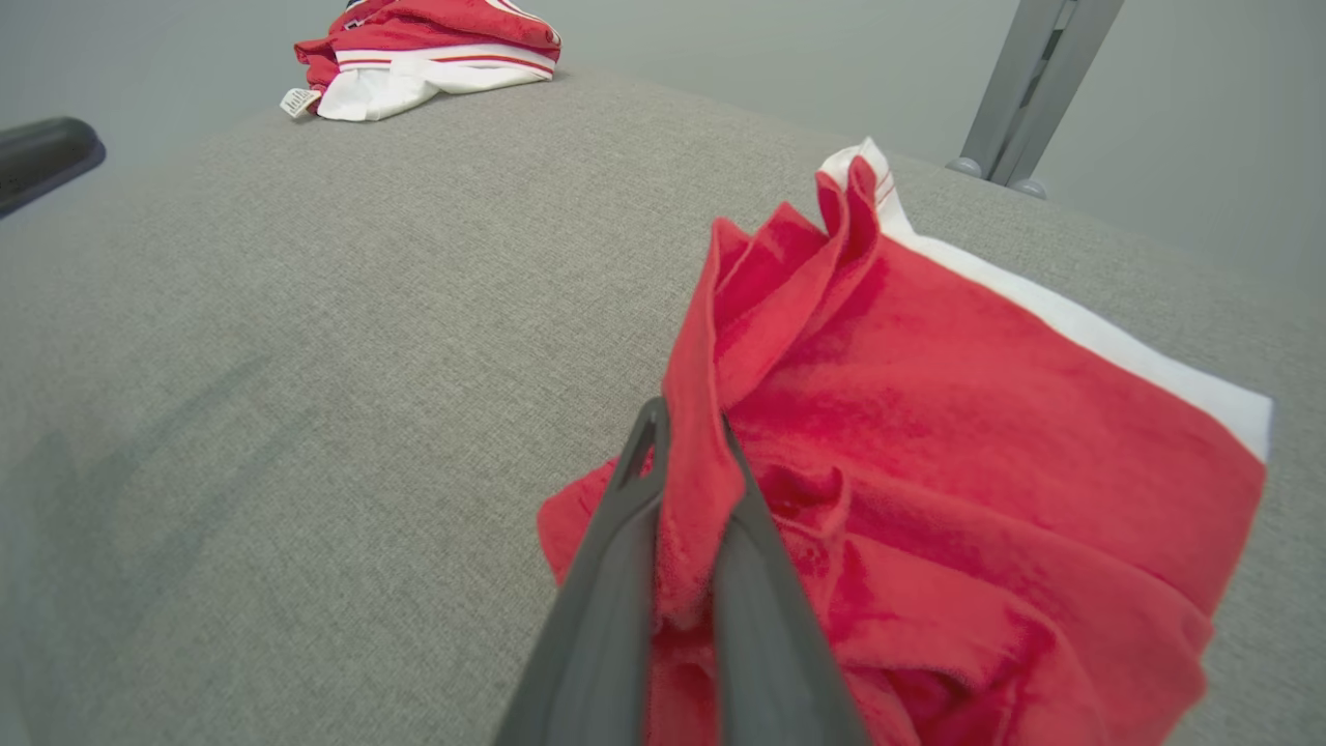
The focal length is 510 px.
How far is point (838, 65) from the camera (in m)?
0.570
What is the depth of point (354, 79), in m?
0.384
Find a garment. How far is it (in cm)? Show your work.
Location: (402, 50)
Opposite edges: (299, 60), (556, 60)
Size in the image = 556 − 299 = 257 px
Physical size ≈ 20.3 cm
Depth = focal length × physical size / size in the image = 510 × 20.3 / 257 = 40.3 cm
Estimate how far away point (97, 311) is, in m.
0.264
